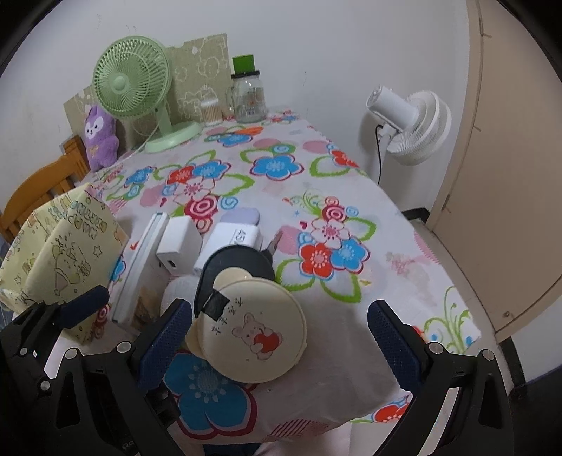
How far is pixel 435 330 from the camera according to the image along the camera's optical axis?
135 mm

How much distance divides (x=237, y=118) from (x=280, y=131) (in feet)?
0.488

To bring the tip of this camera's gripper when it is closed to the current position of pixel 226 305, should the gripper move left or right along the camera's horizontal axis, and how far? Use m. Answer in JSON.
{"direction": "left", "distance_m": 0.036}

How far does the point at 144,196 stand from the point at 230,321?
0.290 meters

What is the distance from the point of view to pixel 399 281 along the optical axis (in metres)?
0.171

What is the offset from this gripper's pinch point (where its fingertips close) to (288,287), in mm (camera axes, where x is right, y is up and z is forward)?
(7, -3, 51)

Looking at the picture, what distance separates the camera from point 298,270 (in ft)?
0.625

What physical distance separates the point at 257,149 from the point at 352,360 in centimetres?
35.9

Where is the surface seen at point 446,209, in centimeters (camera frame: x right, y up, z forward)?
(96.0, 17.9, 96.1)

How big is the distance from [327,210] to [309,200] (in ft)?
0.088

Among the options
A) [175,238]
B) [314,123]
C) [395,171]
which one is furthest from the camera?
[395,171]

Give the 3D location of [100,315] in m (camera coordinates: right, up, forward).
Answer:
(-0.194, -0.082, 0.165)

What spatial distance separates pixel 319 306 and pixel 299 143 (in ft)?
1.025

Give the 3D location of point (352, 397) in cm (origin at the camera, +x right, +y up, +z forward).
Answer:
(5.1, -10.8, 11.4)

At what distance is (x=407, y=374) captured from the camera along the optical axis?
6.1 cm

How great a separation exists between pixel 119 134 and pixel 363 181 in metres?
0.734

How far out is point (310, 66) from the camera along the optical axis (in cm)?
51.2

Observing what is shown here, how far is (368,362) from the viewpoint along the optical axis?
130 millimetres

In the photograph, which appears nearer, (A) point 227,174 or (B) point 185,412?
(B) point 185,412

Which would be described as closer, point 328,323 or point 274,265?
point 328,323

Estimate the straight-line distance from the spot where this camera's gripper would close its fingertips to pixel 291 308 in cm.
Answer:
1.7

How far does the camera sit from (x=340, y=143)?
737 millimetres

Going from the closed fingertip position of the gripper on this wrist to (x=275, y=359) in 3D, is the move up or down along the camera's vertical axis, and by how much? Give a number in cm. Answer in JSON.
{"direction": "down", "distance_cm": 4.3}

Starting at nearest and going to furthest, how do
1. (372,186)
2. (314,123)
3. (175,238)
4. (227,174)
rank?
(175,238), (372,186), (227,174), (314,123)

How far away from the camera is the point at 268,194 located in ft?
0.888

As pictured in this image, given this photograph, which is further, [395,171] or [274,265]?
[395,171]

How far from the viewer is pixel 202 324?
12.8 cm
